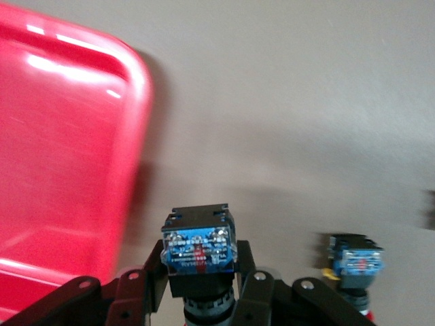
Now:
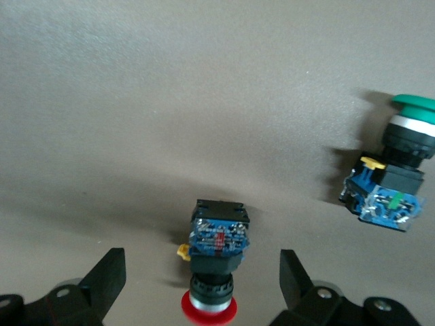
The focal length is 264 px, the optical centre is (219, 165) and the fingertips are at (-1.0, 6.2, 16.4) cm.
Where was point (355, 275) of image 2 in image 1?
out of view
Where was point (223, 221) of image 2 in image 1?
[365, 250]
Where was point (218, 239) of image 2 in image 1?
[362, 263]
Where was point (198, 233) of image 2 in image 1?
[347, 260]
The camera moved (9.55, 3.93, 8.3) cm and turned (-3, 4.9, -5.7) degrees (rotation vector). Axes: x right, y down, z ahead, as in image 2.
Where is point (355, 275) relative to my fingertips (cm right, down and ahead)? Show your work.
Match in image 1: out of view, so can't triangulate
Estimated depth ≈ 20.4 cm
Right of the camera = (x − centre x) × depth / focal length = (355 − 219) × 20.4 / 264 = 10.5 cm
Down from the camera = (y − centre y) × depth / focal length = (275 − 165) × 20.4 / 264 = 8.5 cm
From the fingertips = (right, down, depth) − fingertips = (10.5, 8.5, 20.4) − (-1.0, 6.2, 16.4) = (11.5, 2.3, 4.0) cm
Between the fingers? no
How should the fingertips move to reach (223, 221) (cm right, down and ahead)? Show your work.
Match in image 1: (365, 250)
Lens distortion: small
Corrected for the turn = (365, 250) rotated by (3, -4.9, 5.7) degrees = (327, 244)
Shift in x = 327 − 223 = 104 px
Pixels from centre = 327 − 219 = 108 px
Depth = (focal length × move right − pixels from centre × move ahead) / shift = (264 × 9.55 − 108 × 8.3) / 104 = (2521.2 − 896.4) / 104 = 1624.8 / 104 = 15.6 cm
Right of the camera = (x − centre x) × depth / focal length = (223 − 219) × 15.6 / 264 = 0.2 cm
Down from the camera = (y − centre y) × depth / focal length = (221 − 165) × 15.6 / 264 = 3.3 cm
From the fingertips = (right, down, depth) − fingertips = (0.2, 3.3, 15.6) − (-1.0, 6.2, 16.4) = (1.2, -2.9, -0.8) cm
Between the fingers? no
